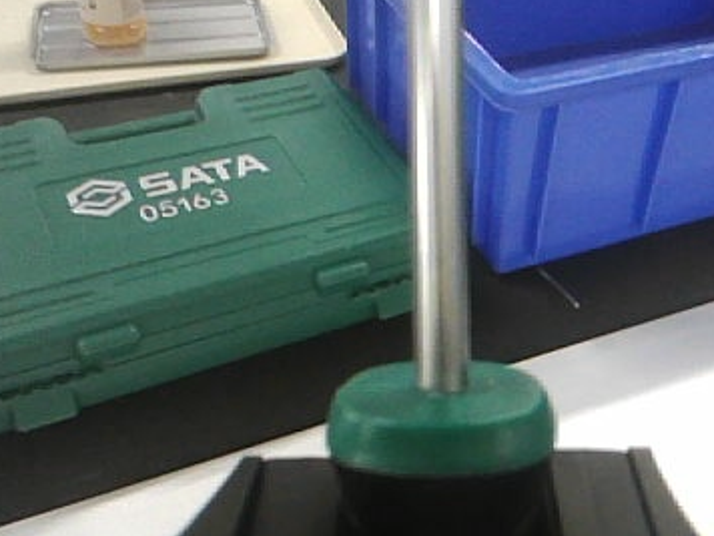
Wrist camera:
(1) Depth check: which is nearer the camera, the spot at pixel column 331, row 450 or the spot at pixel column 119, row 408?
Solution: the spot at pixel column 331, row 450
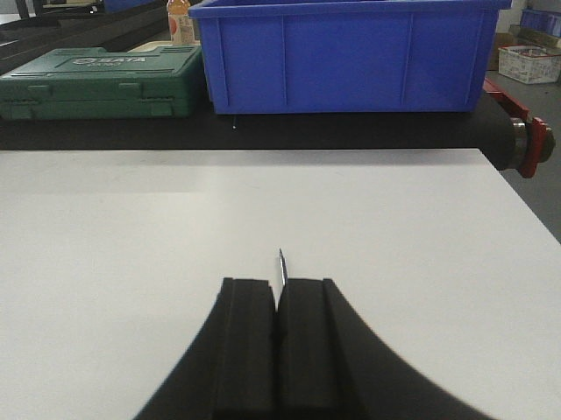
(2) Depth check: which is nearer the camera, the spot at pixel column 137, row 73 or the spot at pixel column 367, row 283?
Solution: the spot at pixel column 367, row 283
